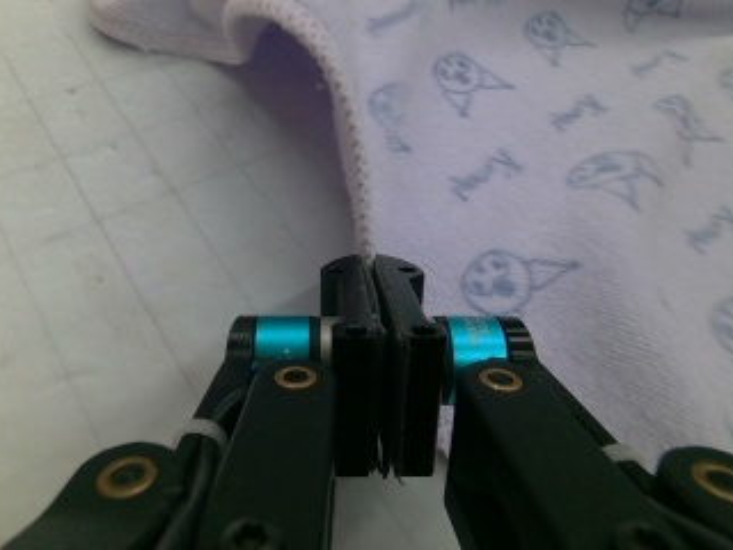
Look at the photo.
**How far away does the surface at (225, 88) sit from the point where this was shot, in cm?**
Depth: 14.8 cm.

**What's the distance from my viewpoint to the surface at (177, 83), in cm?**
Looks like 14.5 cm.

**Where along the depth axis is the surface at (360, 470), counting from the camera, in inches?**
Estimated at 3.2 in.

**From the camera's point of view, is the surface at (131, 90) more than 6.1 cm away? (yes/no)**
Yes

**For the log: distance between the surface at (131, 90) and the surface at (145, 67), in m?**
0.011 m or so.

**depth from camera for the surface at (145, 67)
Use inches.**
The surface at (145, 67) sits about 5.7 in away.

